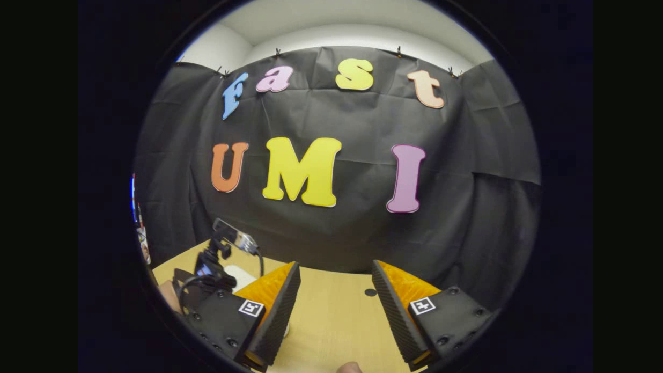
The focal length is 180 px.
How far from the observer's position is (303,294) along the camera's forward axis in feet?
1.827

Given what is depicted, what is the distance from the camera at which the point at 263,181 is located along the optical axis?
0.799m

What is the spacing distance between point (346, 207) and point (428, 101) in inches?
28.15

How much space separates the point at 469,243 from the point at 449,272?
22.5 cm

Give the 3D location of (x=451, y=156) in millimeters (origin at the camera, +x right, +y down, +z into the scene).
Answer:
(569, -178, 692)

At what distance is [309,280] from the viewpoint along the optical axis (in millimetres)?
667

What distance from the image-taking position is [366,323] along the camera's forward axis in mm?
412

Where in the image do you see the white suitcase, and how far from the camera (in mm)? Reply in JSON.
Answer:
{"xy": [241, 276], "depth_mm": 600}

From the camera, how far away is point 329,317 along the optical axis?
1.435 ft

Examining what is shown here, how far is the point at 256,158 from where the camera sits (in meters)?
0.806

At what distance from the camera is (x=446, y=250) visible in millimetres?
703

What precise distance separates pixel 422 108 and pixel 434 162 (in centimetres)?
30.4

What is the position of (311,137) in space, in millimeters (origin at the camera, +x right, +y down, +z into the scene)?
(-84, -247, 743)

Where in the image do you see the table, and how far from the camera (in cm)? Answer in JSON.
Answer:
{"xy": [329, 317], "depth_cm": 43.8}

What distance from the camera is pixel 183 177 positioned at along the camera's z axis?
85.8 cm

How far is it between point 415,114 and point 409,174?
1.086 ft
